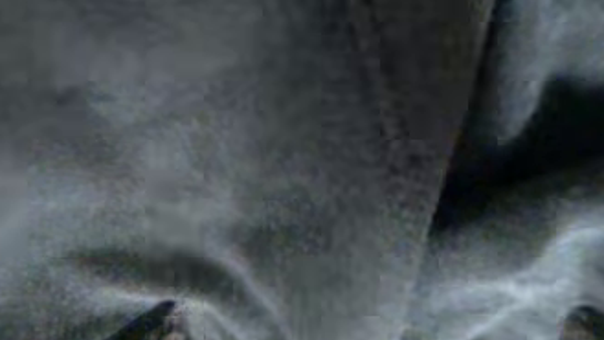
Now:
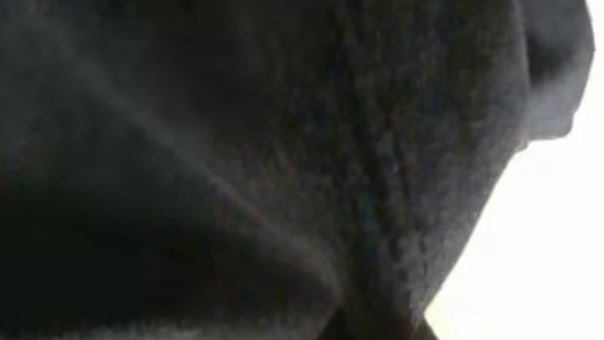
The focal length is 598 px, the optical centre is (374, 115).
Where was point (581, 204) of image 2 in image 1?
out of view
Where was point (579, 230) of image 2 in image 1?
out of view
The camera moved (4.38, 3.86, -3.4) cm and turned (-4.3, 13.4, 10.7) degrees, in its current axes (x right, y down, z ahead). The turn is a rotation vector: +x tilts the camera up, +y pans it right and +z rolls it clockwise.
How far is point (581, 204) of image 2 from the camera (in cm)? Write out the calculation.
Match in image 1: out of view, so can't triangulate
Estimated depth ≈ 25.8 cm
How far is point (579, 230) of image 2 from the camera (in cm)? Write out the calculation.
Match in image 1: out of view, so can't triangulate
Estimated depth ≈ 27.0 cm
